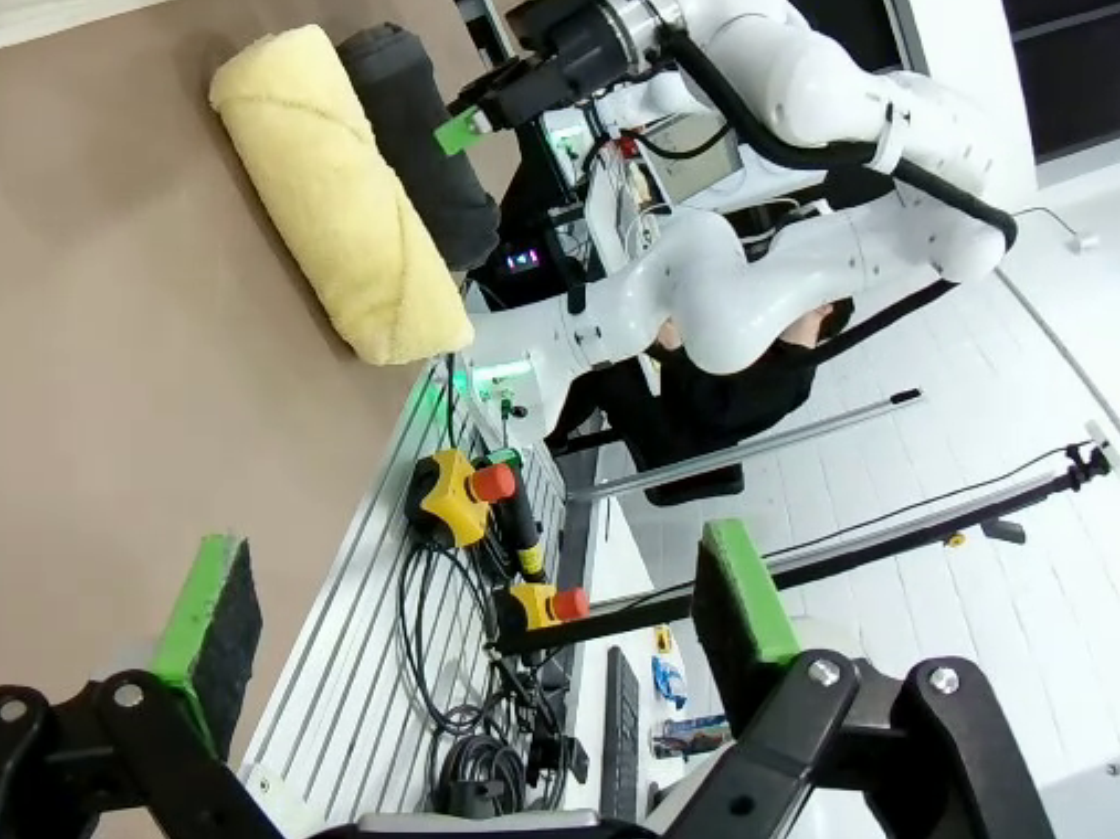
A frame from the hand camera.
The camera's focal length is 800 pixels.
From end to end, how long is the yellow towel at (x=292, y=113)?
0.210 m.
